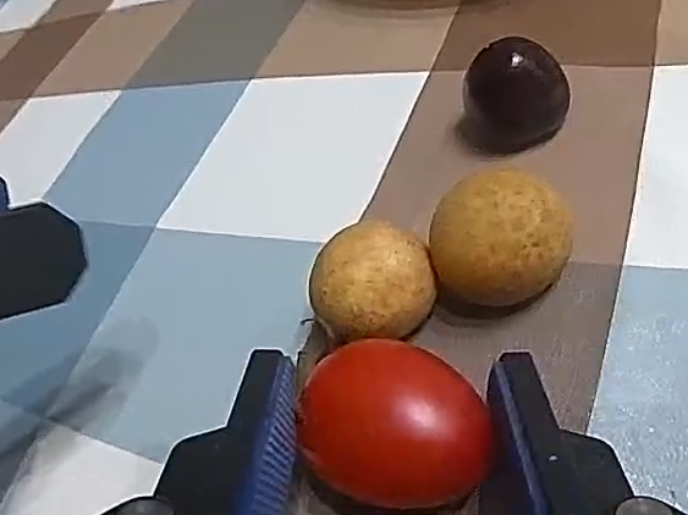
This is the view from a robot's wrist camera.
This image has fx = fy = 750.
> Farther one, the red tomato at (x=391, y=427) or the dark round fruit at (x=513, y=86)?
The dark round fruit
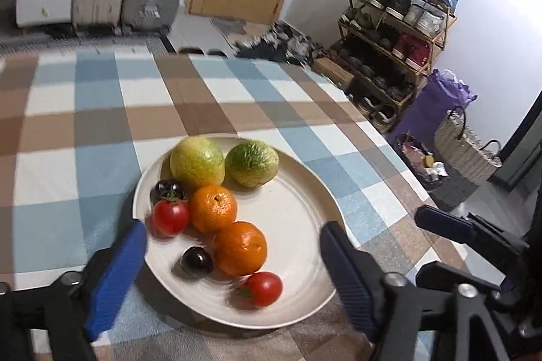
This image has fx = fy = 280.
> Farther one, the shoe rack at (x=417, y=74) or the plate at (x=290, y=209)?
The shoe rack
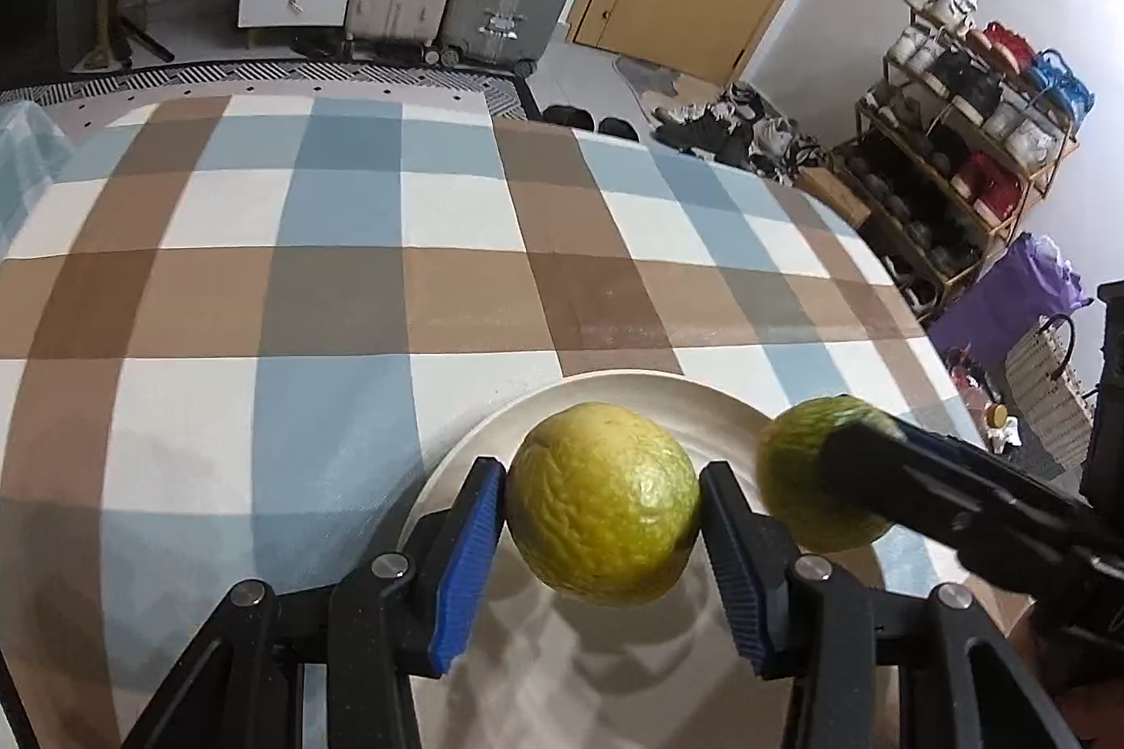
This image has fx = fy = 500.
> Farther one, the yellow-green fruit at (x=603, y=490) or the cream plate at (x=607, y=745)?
The cream plate
